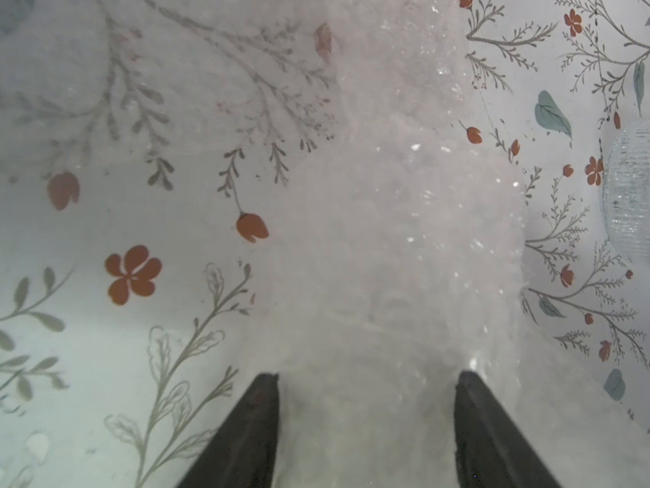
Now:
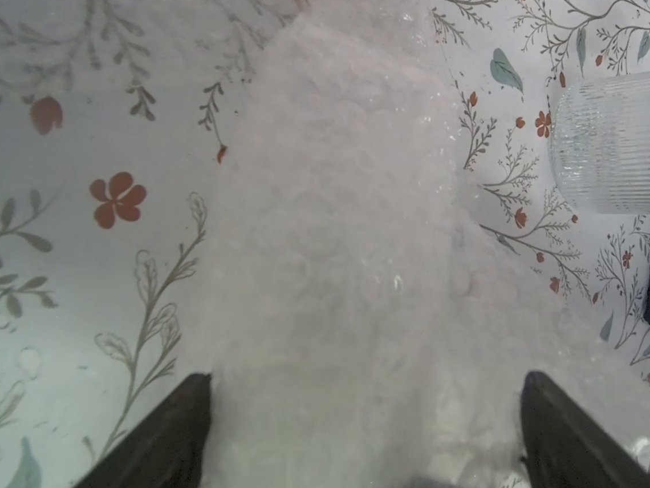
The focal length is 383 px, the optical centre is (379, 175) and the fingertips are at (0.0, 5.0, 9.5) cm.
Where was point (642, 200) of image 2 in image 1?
out of view
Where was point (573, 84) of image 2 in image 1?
[629, 125]
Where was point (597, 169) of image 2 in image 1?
out of view
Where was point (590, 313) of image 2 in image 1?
[646, 380]
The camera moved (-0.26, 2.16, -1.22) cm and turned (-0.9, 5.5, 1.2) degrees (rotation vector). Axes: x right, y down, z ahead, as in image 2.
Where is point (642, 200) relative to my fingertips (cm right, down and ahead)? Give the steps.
Same point in image 1: out of view, so can't triangulate
Estimated depth ~ 21.9 cm
Right of the camera ~ 15.2 cm
Down from the camera ~ 1.3 cm
From the fingertips = (right, down, depth) - fingertips = (15.2, 1.3, 21.9) - (0.0, 5.0, 9.5) = (15.2, -3.7, 12.4) cm
Is that point where the fingertips would close? no
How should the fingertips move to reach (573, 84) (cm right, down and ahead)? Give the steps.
Same point in image 1: (629, 125)
Lens distortion: small, but non-square pixels can throw off triangulation
Estimated depth ~ 25.4 cm
Right of the camera ~ 12.9 cm
Down from the camera ~ -5.7 cm
From the fingertips = (right, down, depth) - fingertips = (12.9, -5.7, 25.4) - (0.0, 5.0, 9.5) = (12.9, -10.7, 15.9) cm
Is that point where the fingertips would close? no
